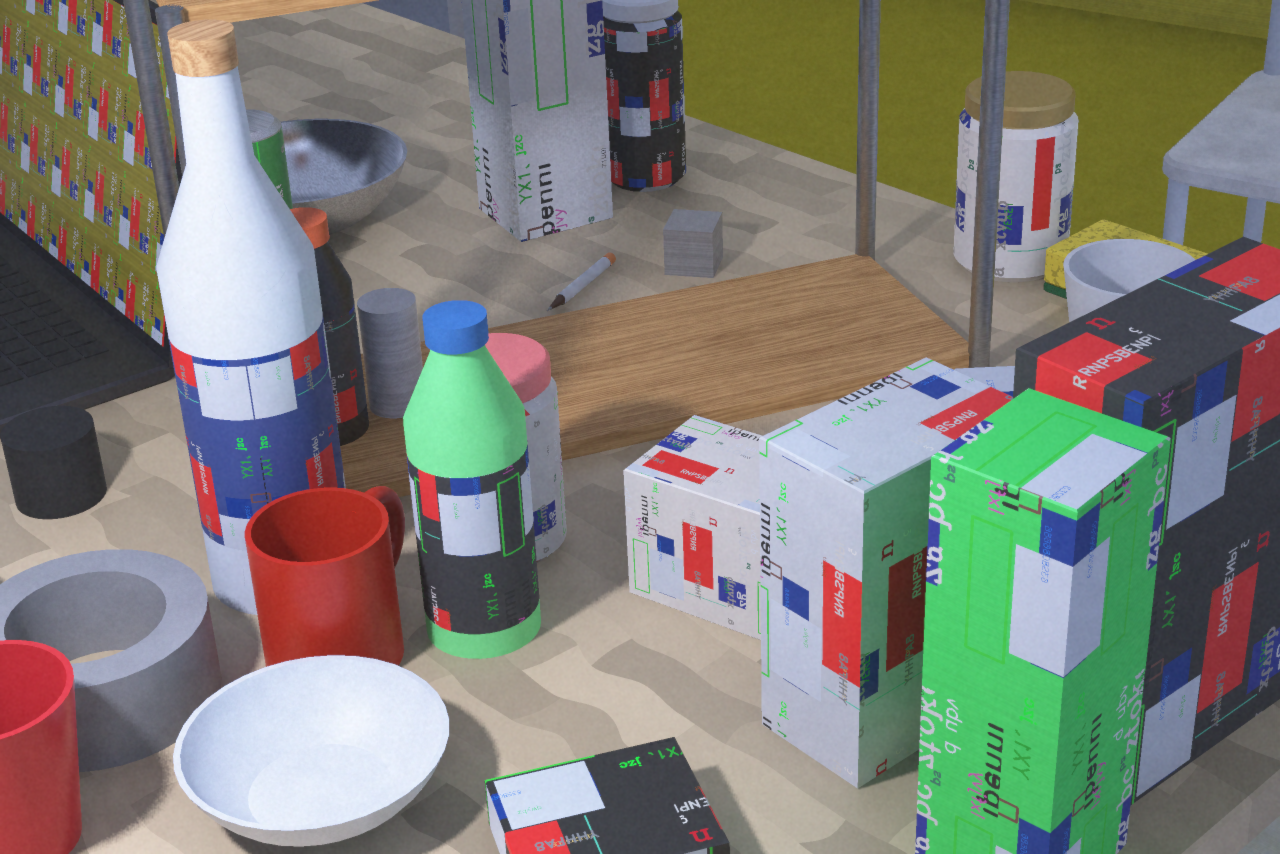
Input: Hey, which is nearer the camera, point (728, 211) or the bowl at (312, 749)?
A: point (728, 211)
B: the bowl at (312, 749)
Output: B: the bowl at (312, 749)
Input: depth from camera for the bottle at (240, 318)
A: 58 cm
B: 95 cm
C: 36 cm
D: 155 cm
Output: B: 95 cm
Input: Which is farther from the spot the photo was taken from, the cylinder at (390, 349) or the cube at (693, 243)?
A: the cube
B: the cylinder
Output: A: the cube
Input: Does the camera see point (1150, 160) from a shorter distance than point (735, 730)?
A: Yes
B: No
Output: B: No
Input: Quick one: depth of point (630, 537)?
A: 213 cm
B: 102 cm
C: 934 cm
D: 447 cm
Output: B: 102 cm
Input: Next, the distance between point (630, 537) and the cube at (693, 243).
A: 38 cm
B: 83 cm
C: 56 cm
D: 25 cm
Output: A: 38 cm
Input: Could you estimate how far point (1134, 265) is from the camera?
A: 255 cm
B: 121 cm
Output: B: 121 cm
